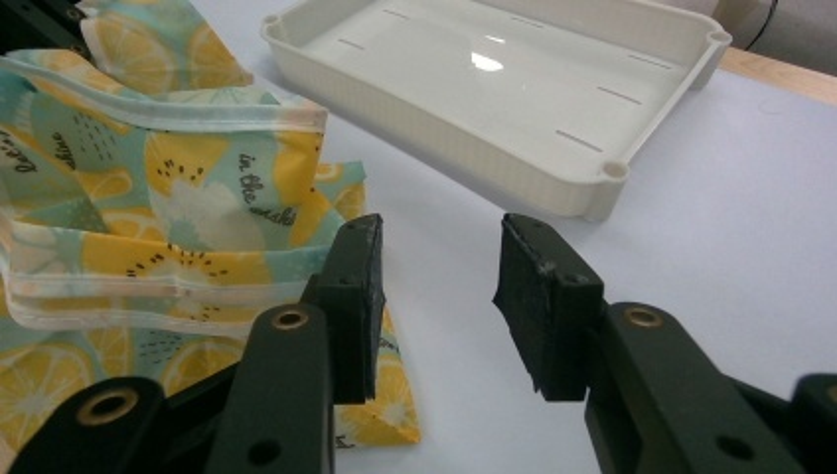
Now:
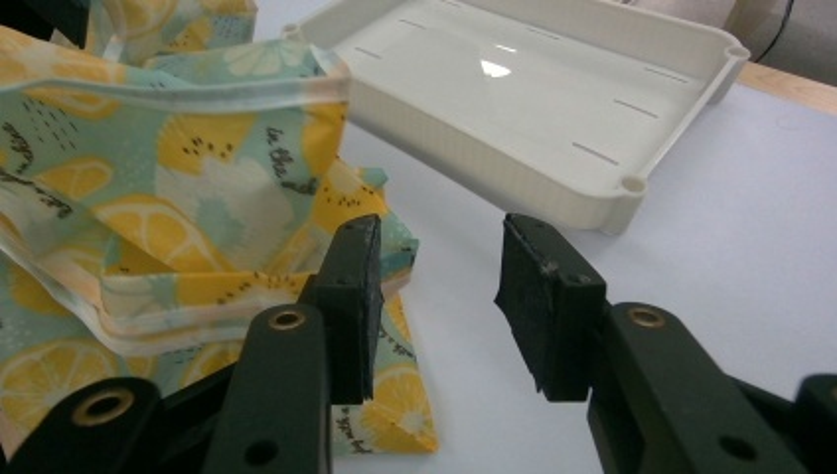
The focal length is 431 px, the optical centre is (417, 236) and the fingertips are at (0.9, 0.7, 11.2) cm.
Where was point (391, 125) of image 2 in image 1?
[373, 115]
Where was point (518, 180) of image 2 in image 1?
[501, 168]
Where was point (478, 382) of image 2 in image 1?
[462, 373]
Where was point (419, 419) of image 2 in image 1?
[401, 411]
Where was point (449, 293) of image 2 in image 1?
[431, 283]
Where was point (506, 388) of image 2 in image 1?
[492, 379]
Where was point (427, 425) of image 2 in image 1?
[409, 416]
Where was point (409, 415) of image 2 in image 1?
[390, 407]
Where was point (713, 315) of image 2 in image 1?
[696, 299]
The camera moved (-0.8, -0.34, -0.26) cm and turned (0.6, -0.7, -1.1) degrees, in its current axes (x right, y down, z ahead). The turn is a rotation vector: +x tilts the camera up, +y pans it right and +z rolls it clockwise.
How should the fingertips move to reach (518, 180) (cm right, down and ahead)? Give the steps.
Same point in image 1: (501, 168)
Lens distortion: small, but the shift is too small to rely on once the turn is undone
Estimated depth ≈ 27.1 cm
Right of the camera = (x - centre x) * depth / focal length = (518 - 417) * 27.1 / 431 = 6.4 cm
Down from the camera = (y - centre y) * depth / focal length = (180 - 236) * 27.1 / 431 = -3.5 cm
From the fingertips = (right, down, depth) - fingertips = (6.4, -3.5, 27.1) - (0.9, 0.7, 11.2) = (5.5, -4.2, 15.9) cm
Between the fingers? no
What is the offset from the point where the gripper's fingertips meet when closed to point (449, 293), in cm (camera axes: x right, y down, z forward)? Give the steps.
Same point in image 1: (431, 283)
Lens distortion: small
Without the rotation = (431, 283) rotated by (-0.6, 0.7, 1.1) degrees = (435, 288)
Shift in x = 435 - 449 = -14 px
Pixels from centre = 435 - 417 = 18 px
Depth = (focal length * move right - pixels from centre * move ahead) / shift = (431 * (-0.8) - 18 * (-0.26)) / (-14) = (-344.8 - (-4.68)) / (-14) = -340.12 / (-14) = 24.3 cm
Right of the camera = (x - centre x) * depth / focal length = (449 - 417) * 24.3 / 431 = 1.8 cm
Down from the camera = (y - centre y) * depth / focal length = (293 - 236) * 24.3 / 431 = 3.2 cm
From the fingertips = (right, down, depth) - fingertips = (1.8, 3.2, 24.3) - (0.9, 0.7, 11.2) = (0.9, 2.5, 13.1) cm
Between the fingers? no
